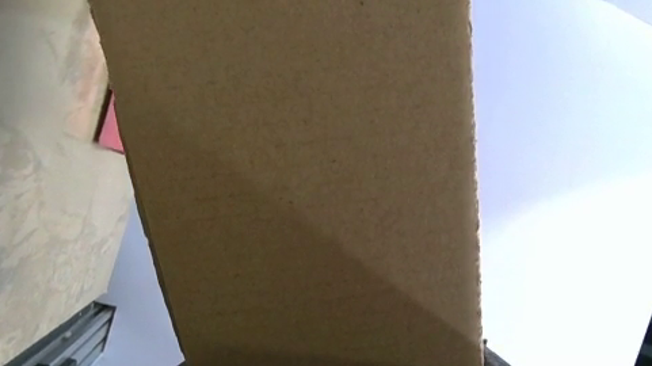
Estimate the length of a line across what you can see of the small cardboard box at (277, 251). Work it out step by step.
Real size ≈ 5.9 cm
Opposite edges: (155, 256), (477, 243)
Apparent size = √((477 - 155)² + (256 - 243)²) = 322 px
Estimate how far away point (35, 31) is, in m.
0.292
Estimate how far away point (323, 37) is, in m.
0.083
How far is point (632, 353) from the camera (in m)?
1.036
